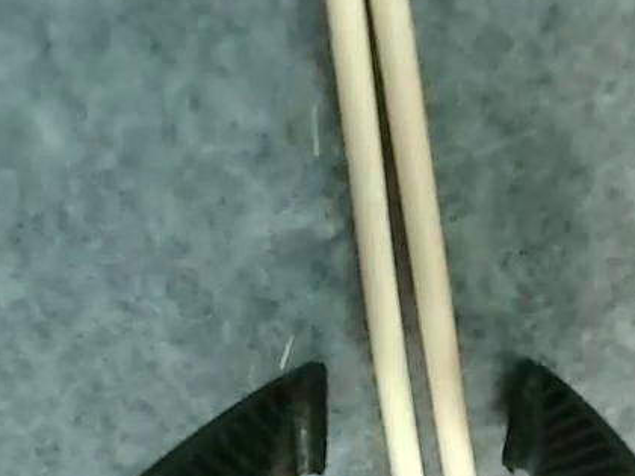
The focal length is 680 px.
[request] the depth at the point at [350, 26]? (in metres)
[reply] 0.105 m.
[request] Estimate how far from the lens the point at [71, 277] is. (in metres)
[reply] 0.114 m.
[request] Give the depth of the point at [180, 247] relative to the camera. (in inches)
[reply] 4.4 in.
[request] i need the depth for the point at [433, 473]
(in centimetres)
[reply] 11.8 cm.
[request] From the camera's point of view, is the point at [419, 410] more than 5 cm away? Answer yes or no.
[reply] Yes.
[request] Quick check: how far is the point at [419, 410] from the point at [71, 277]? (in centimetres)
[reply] 6.2 cm.
